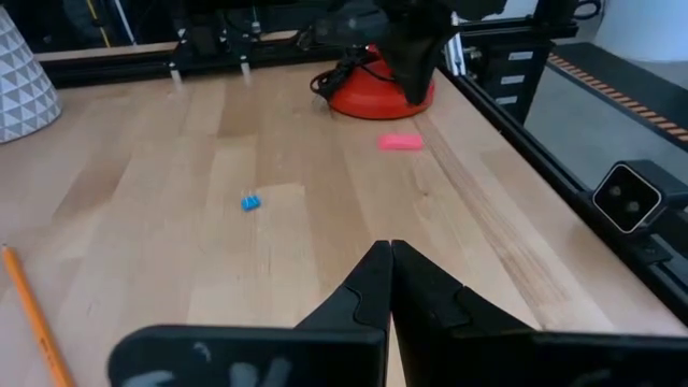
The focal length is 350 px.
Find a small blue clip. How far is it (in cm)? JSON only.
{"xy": [252, 200], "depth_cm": 32.9}
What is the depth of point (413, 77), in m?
0.333
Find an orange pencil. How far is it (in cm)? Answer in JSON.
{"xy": [54, 355], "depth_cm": 22.4}
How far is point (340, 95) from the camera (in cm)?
44.2
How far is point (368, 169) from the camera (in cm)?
36.7
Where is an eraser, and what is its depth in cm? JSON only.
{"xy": [392, 141], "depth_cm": 40.2}
